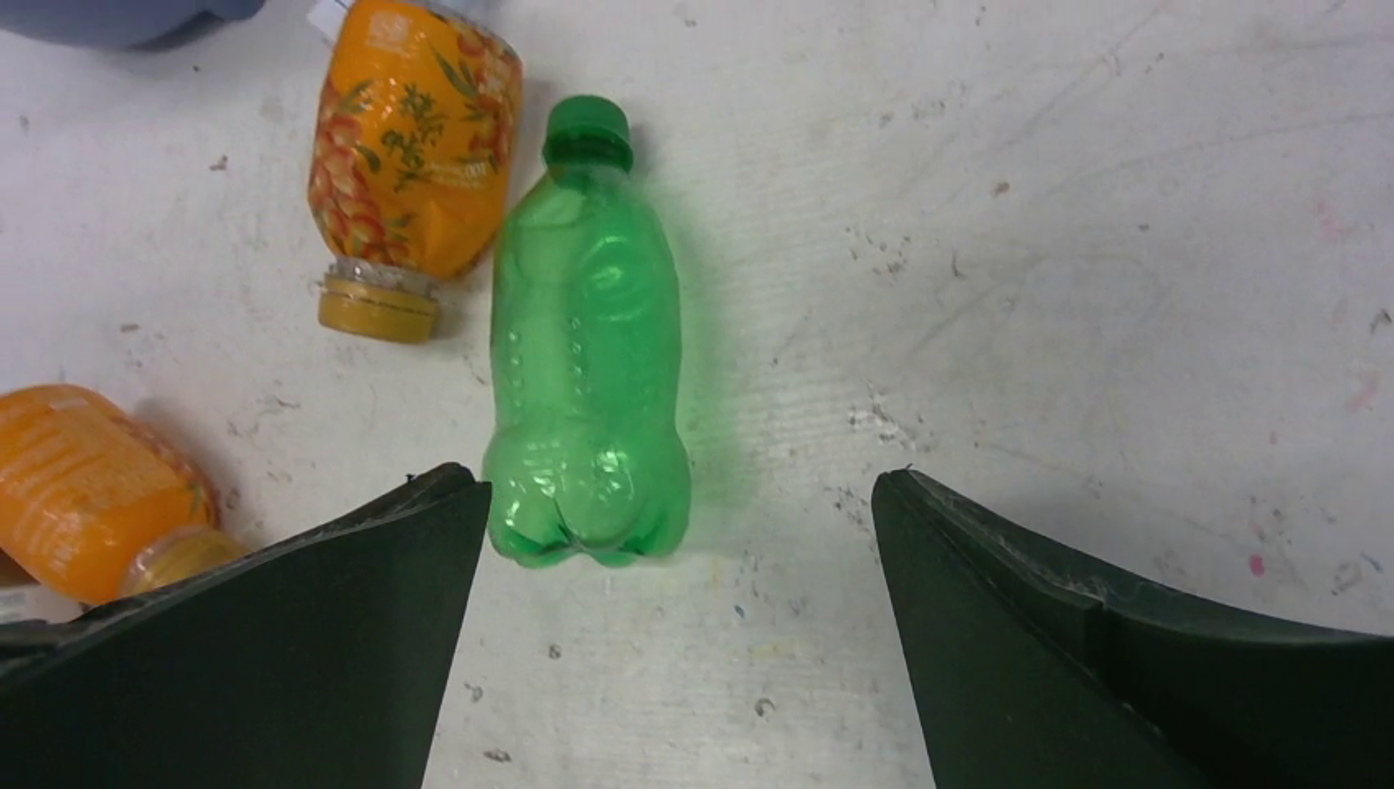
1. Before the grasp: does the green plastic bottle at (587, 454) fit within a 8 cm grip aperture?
yes
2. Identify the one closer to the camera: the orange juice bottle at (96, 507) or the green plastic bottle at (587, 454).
green plastic bottle
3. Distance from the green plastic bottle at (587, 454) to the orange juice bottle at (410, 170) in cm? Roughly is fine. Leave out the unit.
13
